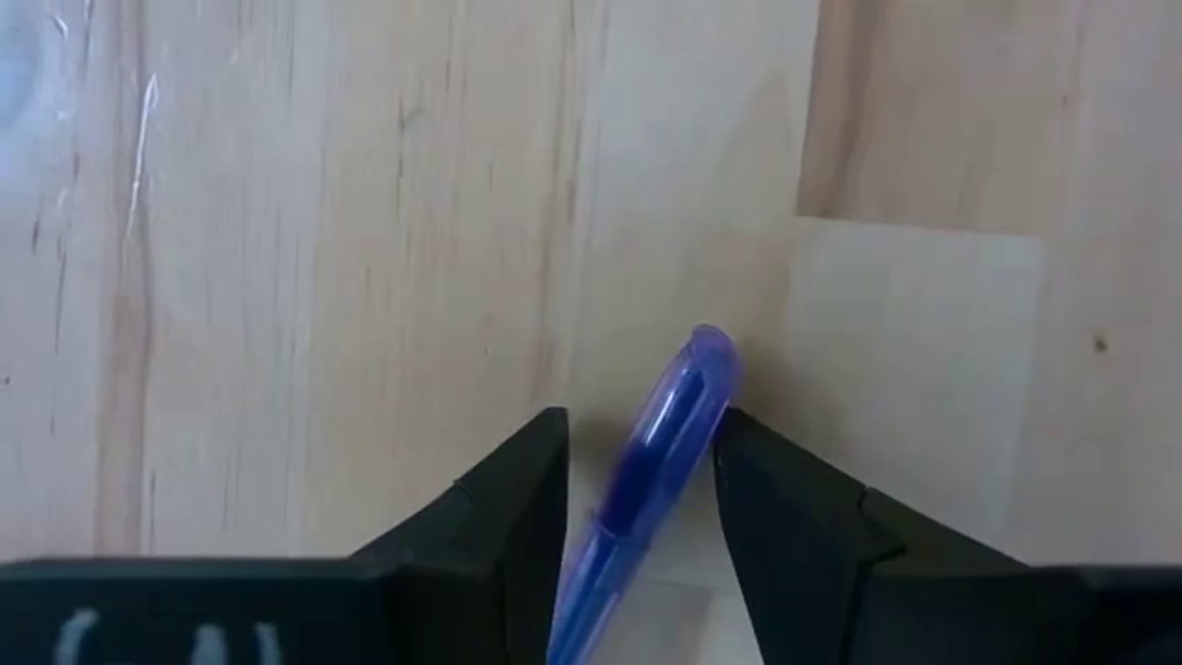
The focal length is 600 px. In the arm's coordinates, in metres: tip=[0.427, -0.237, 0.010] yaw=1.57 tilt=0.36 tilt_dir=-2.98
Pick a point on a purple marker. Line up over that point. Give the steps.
Purple marker: at (656, 464)
Where the gripper would land: (650, 442)
Gap right in the image ≈ 0.000 m
Gap up in the image ≈ -0.001 m
Image right, in the arm's axes = (cos(yaw), sin(yaw)) = (cos(1.57), sin(1.57)) = (0.001, 1.000)
Image up, in the arm's axes = (-sin(yaw), cos(yaw)) = (-1.000, 0.001)
Move = gap right · image right + gap up · image up = 0.000 · (0.001, 1.000) + (-0.001) · (-1.000, 0.001) = (0.001, 0.000) m
Target = tip + move = (0.427, -0.237) + (0.001, 0.000) = (0.428, -0.237) m
Length of the move = √(0.001² + 0.000²) = 0.001 m
Lined up to begin with (within 0.02 m)? 0.001 < 0.02, so yes
